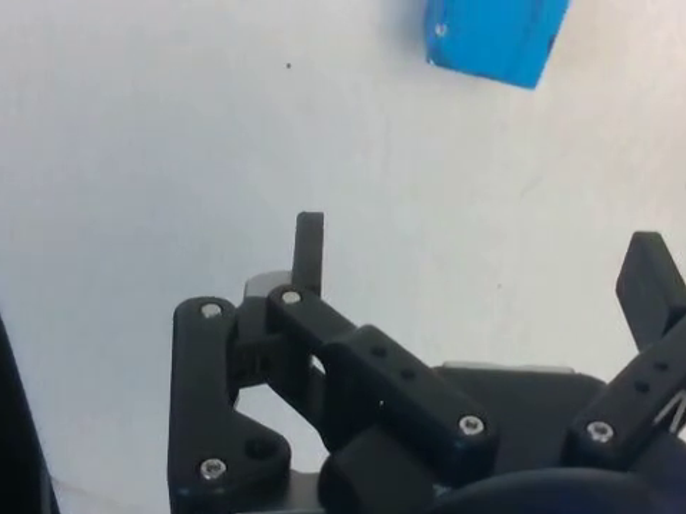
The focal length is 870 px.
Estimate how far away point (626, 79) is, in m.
0.42
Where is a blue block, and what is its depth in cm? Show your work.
Position in the image: (497, 37)
Endpoints: (426, 44), (553, 44)
Apparent span = 553 - 426 = 127 px
True span ~ 5.3 cm
Distance from the camera = focal length * true span / apparent span = 870 * 5.3 / 127 = 36.3 cm
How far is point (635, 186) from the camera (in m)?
0.46
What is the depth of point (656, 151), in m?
0.45
